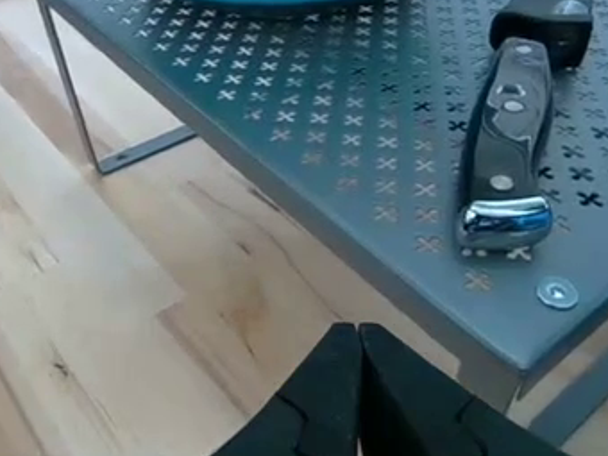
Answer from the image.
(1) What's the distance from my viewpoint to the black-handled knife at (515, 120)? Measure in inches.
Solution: 6.5 inches.
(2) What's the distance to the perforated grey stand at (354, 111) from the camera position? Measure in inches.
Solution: 7.7 inches.
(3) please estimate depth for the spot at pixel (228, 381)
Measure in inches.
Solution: 10.8 inches.
